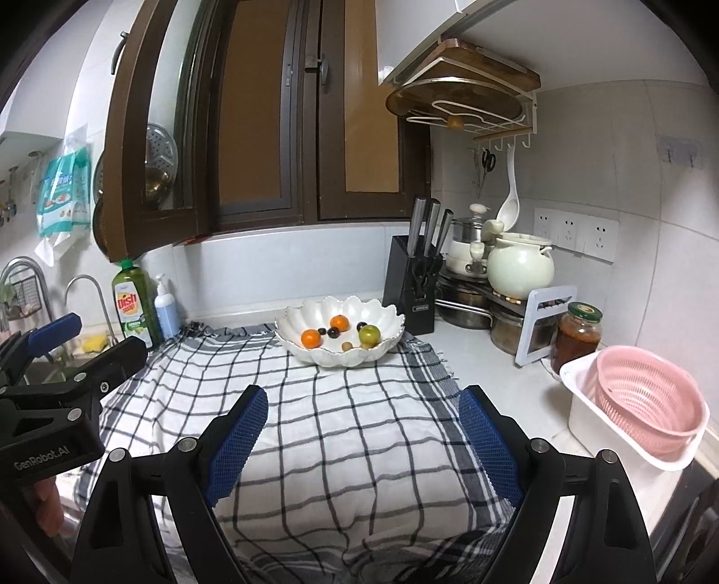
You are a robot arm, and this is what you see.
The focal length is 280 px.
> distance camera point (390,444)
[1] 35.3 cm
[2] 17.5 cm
1
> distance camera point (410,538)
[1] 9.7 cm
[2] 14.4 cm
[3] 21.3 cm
3
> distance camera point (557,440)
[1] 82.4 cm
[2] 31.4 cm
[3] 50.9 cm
2
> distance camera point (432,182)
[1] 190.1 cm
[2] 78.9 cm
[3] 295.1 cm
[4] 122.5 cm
2
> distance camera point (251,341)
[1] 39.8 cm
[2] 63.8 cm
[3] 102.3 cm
2
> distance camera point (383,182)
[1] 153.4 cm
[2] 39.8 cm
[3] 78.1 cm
3
